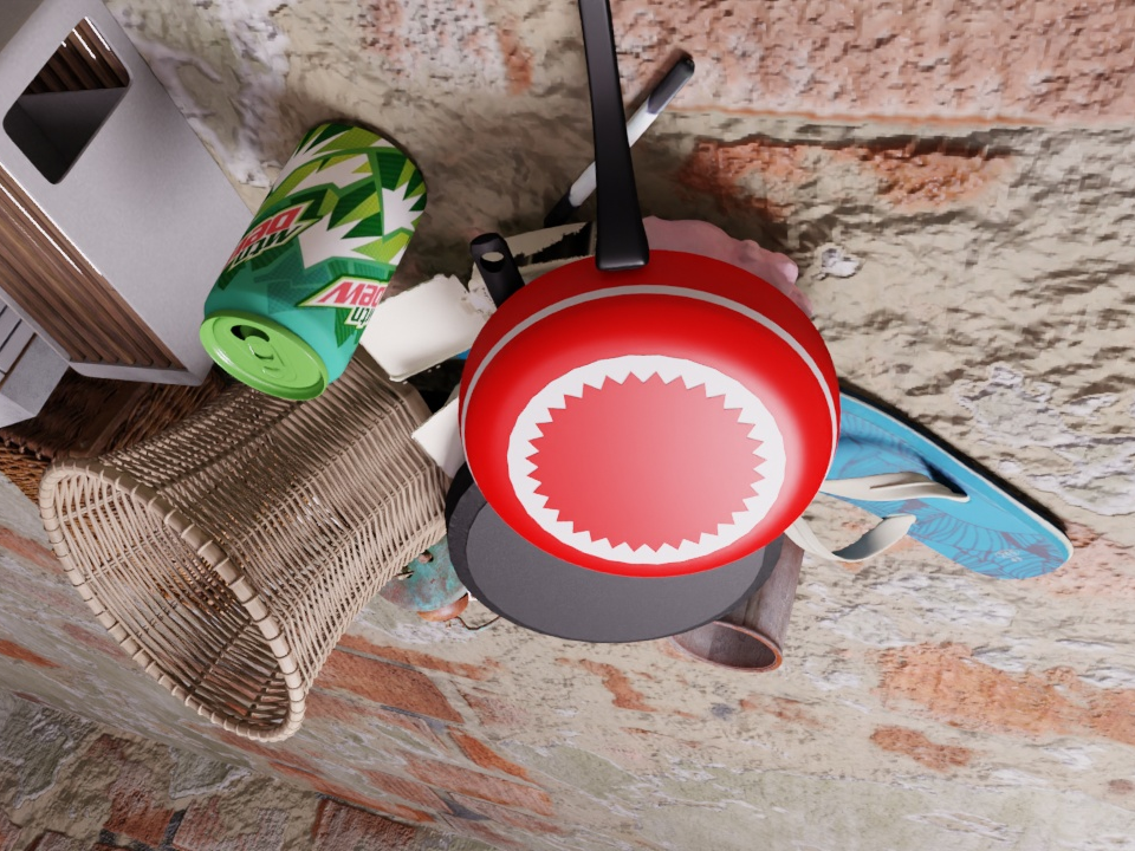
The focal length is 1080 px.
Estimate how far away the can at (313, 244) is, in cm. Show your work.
Edges: (379, 133), (248, 386)
Actual span across the view ≈ 16.2 cm
Span in pixels = √((379 - 248)² + (386 - 133)²) = 285 px
Distance = focal length · actual span / span in pixels = 1080 · 16.2 / 285 = 61.4 cm
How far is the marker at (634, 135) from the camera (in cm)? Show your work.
Edges: (693, 58), (551, 226)
Actual span across the view ≈ 11.5 cm
Span in pixels = √((693 - 551)² + (226 - 58)²) = 220 px
Distance = focal length · actual span / span in pixels = 1080 · 11.5 / 220 = 56.5 cm
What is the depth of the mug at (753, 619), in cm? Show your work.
Edges: (688, 653), (803, 550)
Actual span across the view ≈ 12.1 cm
Span in pixels = √((803 - 688)² + (653 - 550)²) = 154 px
Distance = focal length · actual span / span in pixels = 1080 · 12.1 / 154 = 84.9 cm
